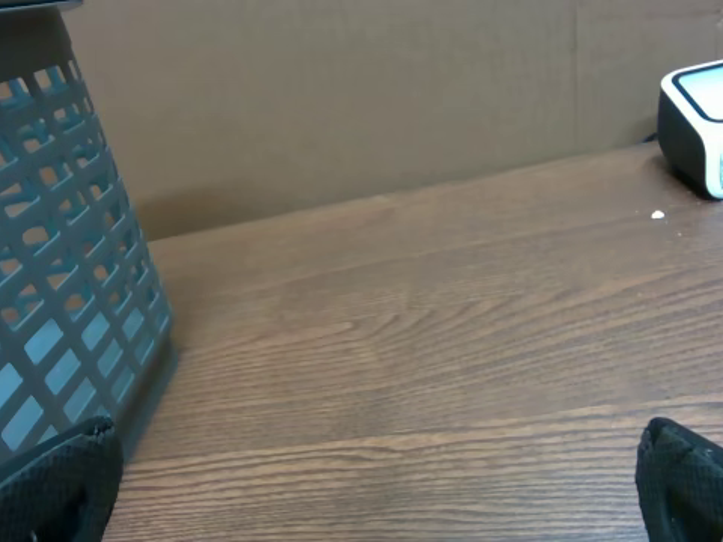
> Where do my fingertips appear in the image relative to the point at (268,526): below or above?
above
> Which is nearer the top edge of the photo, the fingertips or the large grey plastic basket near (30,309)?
the large grey plastic basket near (30,309)
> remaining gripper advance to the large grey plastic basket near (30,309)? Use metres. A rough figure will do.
roughly 0.15 m
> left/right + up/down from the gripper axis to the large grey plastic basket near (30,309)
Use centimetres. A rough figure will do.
18 cm left / 6 cm down
